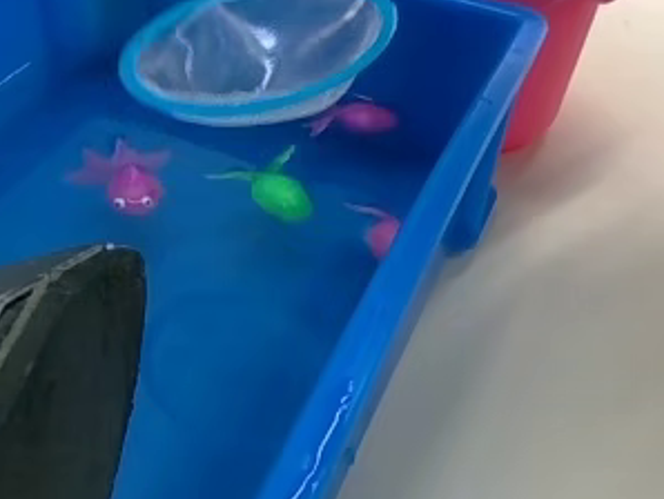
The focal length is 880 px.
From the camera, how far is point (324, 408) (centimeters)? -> 16.1 cm.
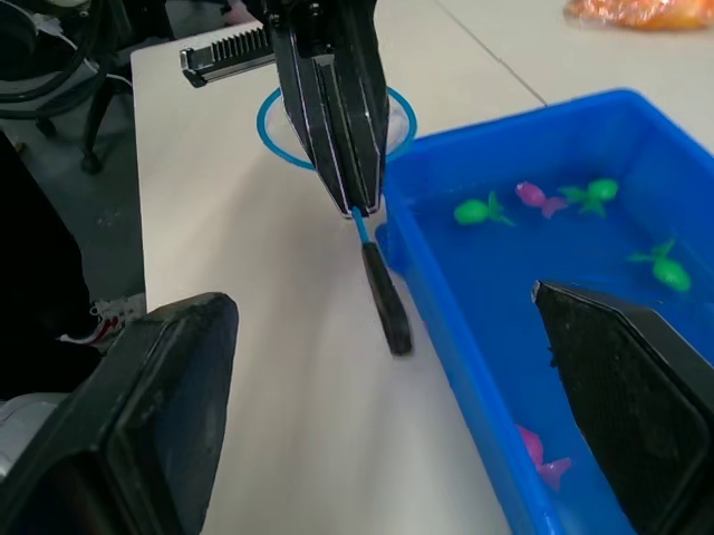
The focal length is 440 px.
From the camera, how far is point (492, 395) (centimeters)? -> 18.2 cm.
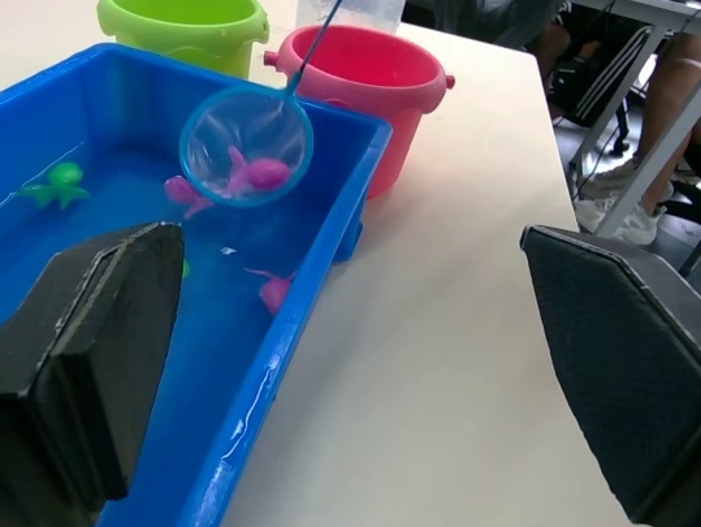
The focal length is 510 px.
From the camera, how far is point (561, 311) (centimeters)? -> 8.8 cm.
